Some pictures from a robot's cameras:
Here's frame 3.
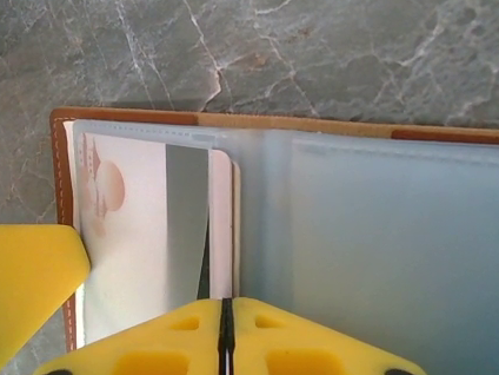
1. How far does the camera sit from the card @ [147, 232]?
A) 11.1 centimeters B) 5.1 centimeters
A) 11.1 centimeters
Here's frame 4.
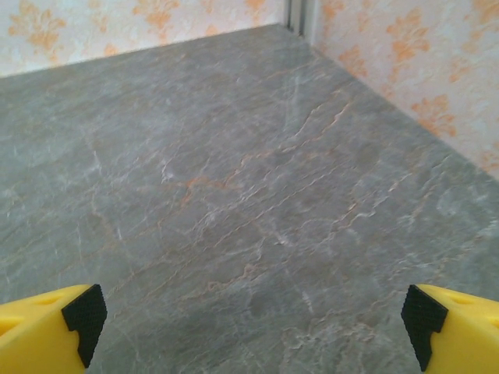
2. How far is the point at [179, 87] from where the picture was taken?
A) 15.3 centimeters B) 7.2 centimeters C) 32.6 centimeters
C) 32.6 centimeters
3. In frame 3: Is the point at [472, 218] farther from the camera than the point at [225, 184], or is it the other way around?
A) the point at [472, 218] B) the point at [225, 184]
B) the point at [225, 184]
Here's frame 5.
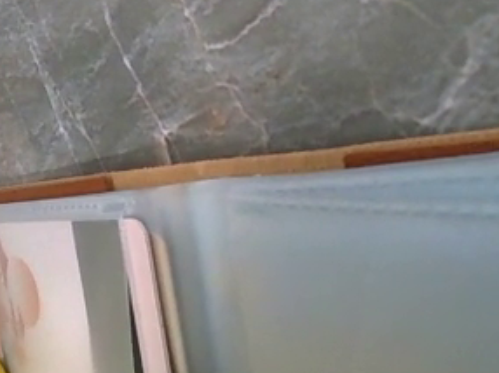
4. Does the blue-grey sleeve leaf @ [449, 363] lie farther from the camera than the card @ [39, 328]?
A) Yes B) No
B) No
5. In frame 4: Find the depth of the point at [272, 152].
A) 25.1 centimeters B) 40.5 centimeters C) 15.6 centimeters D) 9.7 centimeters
A) 25.1 centimeters
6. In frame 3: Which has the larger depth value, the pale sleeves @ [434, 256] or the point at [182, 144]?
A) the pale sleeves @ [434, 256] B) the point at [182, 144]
B) the point at [182, 144]
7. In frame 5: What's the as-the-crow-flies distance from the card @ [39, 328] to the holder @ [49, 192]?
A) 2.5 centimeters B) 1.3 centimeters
A) 2.5 centimeters
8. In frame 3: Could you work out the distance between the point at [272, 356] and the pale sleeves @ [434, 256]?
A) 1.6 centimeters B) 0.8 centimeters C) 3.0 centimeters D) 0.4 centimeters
C) 3.0 centimeters
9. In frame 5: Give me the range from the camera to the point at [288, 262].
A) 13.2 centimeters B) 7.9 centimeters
B) 7.9 centimeters
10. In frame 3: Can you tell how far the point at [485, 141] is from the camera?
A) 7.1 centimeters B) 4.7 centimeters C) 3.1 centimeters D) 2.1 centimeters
A) 7.1 centimeters
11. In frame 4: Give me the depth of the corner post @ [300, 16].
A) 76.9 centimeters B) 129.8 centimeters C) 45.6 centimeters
C) 45.6 centimeters
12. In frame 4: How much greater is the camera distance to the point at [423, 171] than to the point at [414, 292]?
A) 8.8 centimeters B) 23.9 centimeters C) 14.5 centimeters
C) 14.5 centimeters
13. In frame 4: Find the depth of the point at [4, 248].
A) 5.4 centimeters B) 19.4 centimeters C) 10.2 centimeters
B) 19.4 centimeters
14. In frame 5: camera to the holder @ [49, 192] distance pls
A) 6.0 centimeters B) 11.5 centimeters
B) 11.5 centimeters
